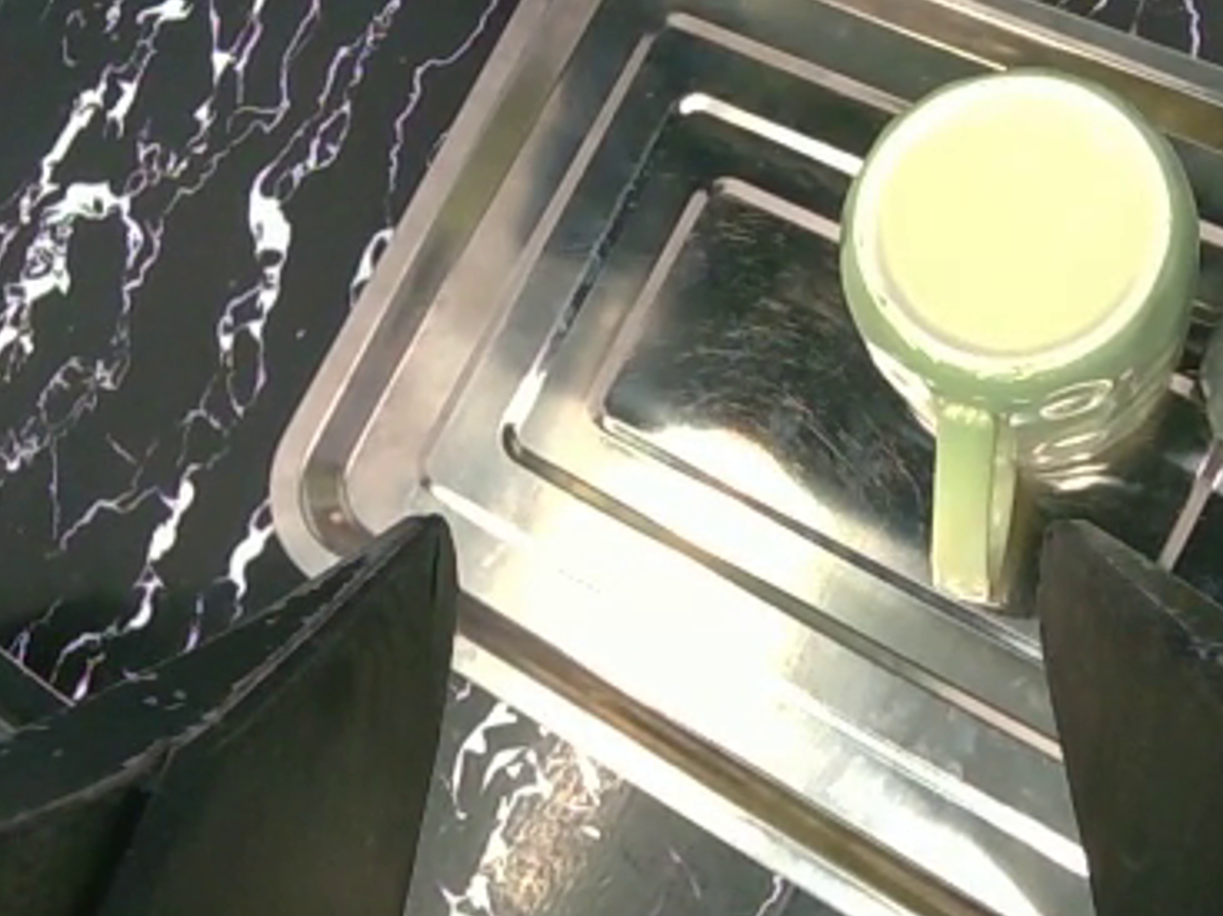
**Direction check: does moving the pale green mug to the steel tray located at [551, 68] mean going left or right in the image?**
Left.

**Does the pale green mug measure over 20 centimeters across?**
No.

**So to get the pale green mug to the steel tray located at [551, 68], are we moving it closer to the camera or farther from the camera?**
Farther.

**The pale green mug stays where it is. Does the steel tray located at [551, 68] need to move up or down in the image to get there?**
Down.

